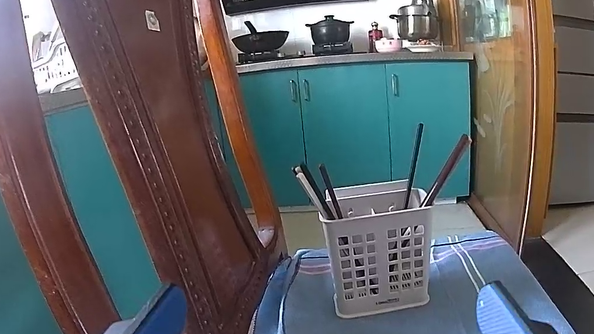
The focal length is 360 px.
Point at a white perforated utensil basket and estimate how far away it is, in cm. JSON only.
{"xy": [380, 244], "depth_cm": 44.3}
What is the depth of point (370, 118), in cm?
171.5
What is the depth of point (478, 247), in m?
0.577
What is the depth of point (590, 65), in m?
1.379
